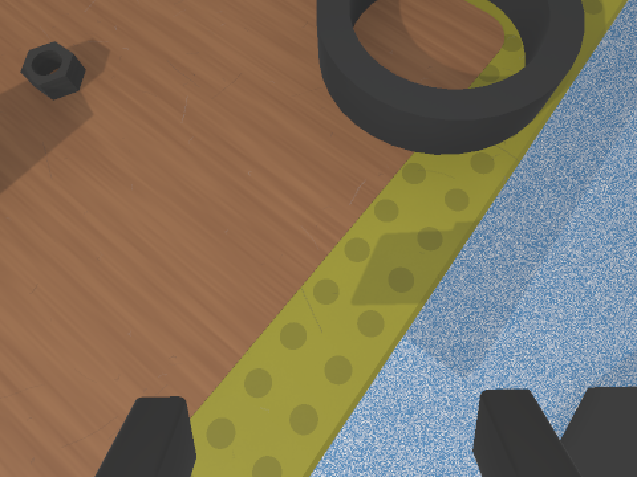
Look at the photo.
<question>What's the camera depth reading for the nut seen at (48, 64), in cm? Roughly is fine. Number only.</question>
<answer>19</answer>
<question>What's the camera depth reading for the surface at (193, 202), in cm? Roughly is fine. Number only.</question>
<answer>18</answer>
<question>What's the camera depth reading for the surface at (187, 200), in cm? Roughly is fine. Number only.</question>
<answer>18</answer>
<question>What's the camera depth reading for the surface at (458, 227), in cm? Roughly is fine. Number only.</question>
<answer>17</answer>
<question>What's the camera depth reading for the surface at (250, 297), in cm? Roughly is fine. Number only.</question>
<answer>16</answer>
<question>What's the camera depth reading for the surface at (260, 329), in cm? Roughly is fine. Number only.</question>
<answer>16</answer>
